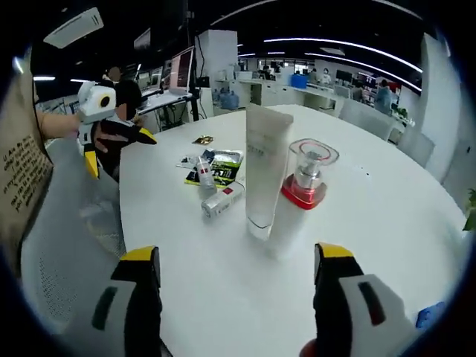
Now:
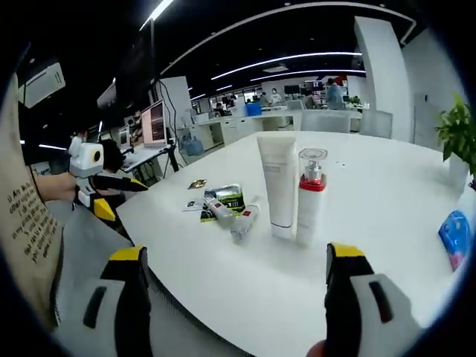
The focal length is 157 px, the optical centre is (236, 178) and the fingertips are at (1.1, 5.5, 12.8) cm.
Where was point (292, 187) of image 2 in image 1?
[276, 183]
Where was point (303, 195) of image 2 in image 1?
[282, 202]
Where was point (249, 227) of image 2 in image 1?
[223, 208]
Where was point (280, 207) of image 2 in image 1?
[257, 202]
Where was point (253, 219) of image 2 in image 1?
[233, 200]
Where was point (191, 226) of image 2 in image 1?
[174, 184]
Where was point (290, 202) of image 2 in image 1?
[269, 201]
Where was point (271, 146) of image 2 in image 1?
[259, 123]
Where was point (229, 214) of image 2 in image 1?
[211, 184]
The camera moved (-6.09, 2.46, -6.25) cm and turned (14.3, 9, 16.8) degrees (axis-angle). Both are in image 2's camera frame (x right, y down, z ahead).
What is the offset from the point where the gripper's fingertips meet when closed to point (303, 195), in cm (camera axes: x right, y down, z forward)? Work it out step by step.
In image 1: (282, 202)
Lens distortion: small
Without the rotation = (282, 202) rotated by (-14.3, -9, -16.8) degrees = (269, 231)
Disparity in y = 231 − 195 = 36 px
Pixels from centre = 231 − 178 = 53 px
Depth = (focal length × move down − pixels from centre × move ahead) ÷ disparity = (157 × 2.46 − 53 × (-6.25)) ÷ 36 = (386.22 − (-331.25)) ÷ 36 = 717.47 ÷ 36 = 19.9 cm
Right of the camera ≈ 9.0 cm
Down from the camera ≈ 2.4 cm
From the fingertips = (right, down, depth) − fingertips = (9.0, 2.4, 19.9) − (1.1, 5.5, 12.8) = (7.9, -3.1, 7.1) cm
Would the fingertips close on that exact spot? no
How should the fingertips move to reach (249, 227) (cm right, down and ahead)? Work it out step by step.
In image 1: (223, 208)
Lens distortion: small
Without the rotation = (223, 208) rotated by (-14.3, -9, -16.8) degrees = (212, 259)
Disparity in x = 212 − 249 = -37 px
Pixels from centre = 212 − 236 = -24 px
Depth = (focal length × move right − pixels from centre × move ahead) ÷ disparity = (157 × (-6.09) − (-24) × (-6.25)) ÷ (-37) = (-956.13 − 150) ÷ (-37) = -1106.13 ÷ (-37) = 29.9 cm
Right of the camera ≈ 2.6 cm
Down from the camera ≈ 9.9 cm
From the fingertips = (right, down, depth) − fingertips = (2.6, 9.9, 29.9) − (1.1, 5.5, 12.8) = (1.5, 4.4, 17.1) cm
Would the fingertips close on that exact spot? no
